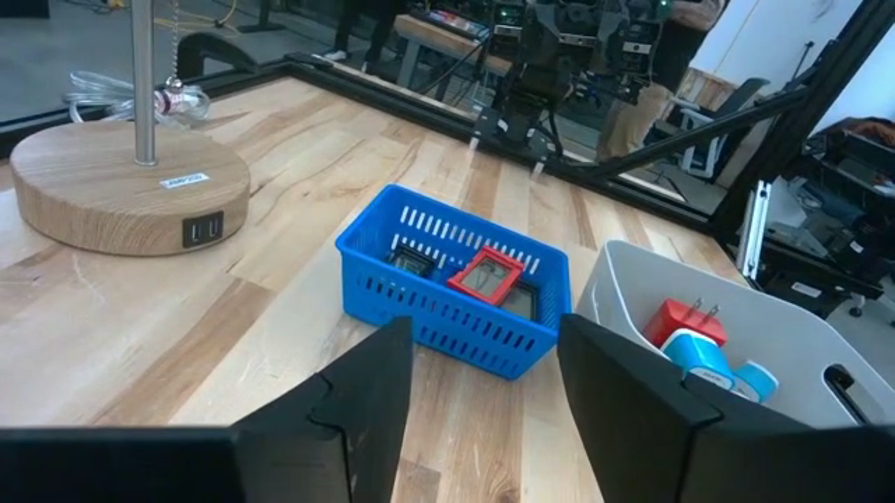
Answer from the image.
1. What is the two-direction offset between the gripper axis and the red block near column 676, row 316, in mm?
Right by 157 millimeters, down by 101 millimeters.
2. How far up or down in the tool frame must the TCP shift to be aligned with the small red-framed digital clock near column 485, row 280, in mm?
Down by 68 millimeters.
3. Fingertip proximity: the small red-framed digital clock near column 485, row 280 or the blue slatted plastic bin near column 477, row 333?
The blue slatted plastic bin.
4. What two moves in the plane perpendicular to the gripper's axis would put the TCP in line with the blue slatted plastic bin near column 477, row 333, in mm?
Right by 6 millimeters, down by 86 millimeters.
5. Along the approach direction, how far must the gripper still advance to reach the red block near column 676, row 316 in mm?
204 millimeters.
